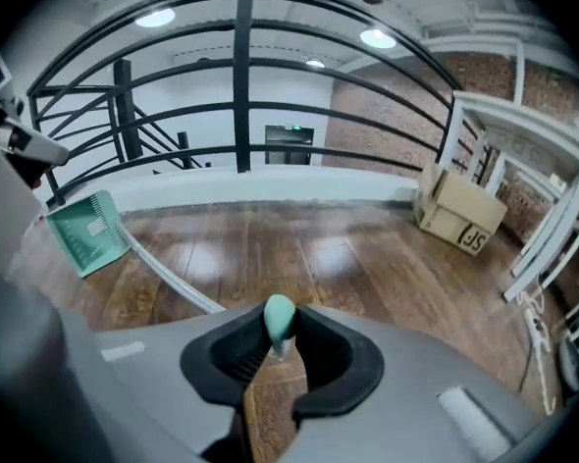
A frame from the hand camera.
Does the surface at column 226, row 254 or the surface at column 262, row 294 sit farther from the camera? Reply in plain English. The surface at column 226, row 254, by depth.
Does the surface at column 341, row 130 or the surface at column 326, row 277 sit farther from the camera? Reply in plain English. The surface at column 341, row 130, by depth.
Does the surface at column 371, row 112 or the surface at column 304, row 244 sit farther from the camera? Reply in plain English. The surface at column 371, row 112, by depth.
Camera distance of the surface at column 286, row 324? Reply in plain English. I'd estimate 0.092 m.
So how far is the surface at column 262, row 294 from the surface at column 304, row 244? Reply in plain English. approx 0.205 m
